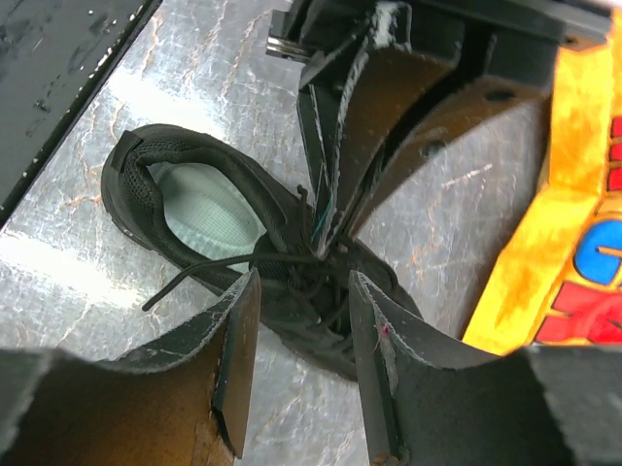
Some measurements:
Question: distance gripper fingertips→the shoe seen at (x=195, y=201) (cm)? Roughly is fine. Digits only.
Answer: 13

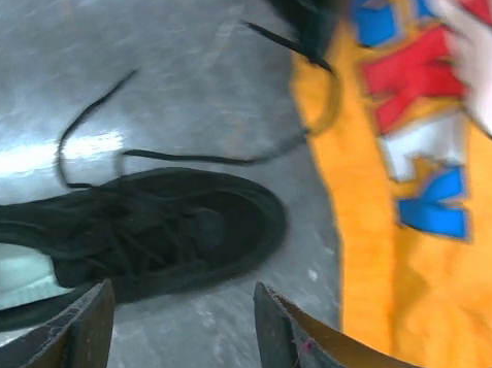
Question: distance gripper fingertips→the shoe seen at (x=164, y=231) (cm)? Roughly is fine. Digits only.
Answer: 13

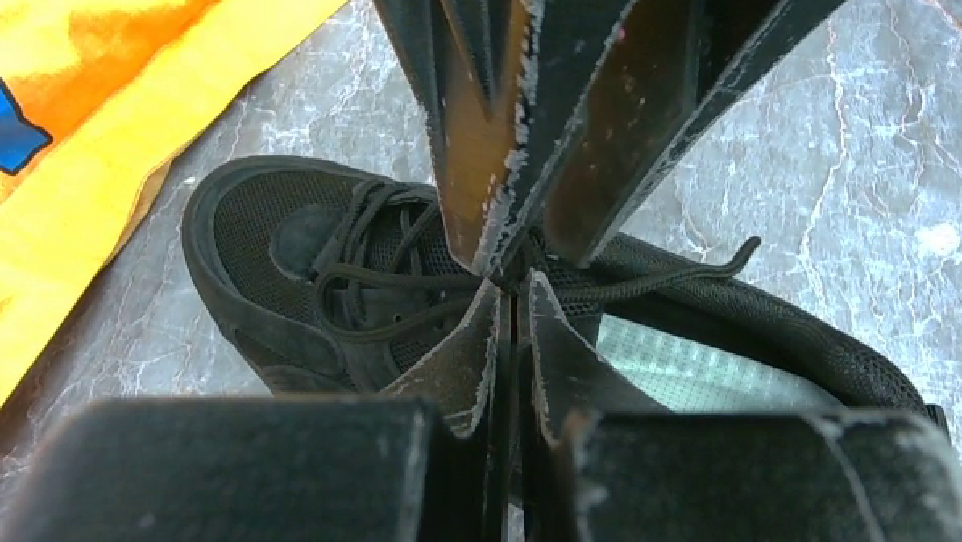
Question: distance gripper fingertips→the shoe seen at (x=324, y=271) (cm)? Roughly is fine. Digits only.
Answer: 9

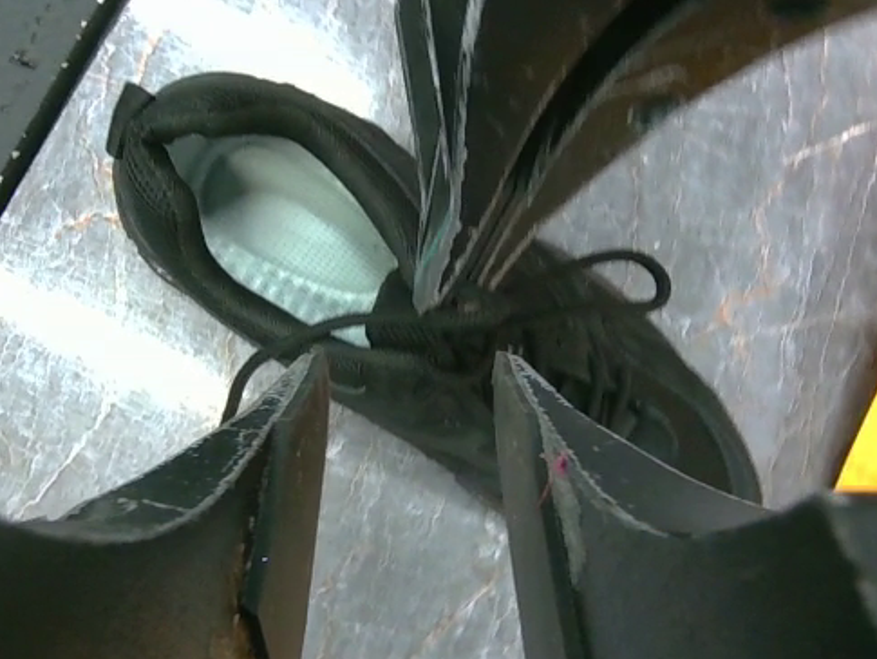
Question: distance gripper fingertips→the shoe seen at (x=272, y=205) (cm)? Roughly is fine. Digits only.
Answer: 12

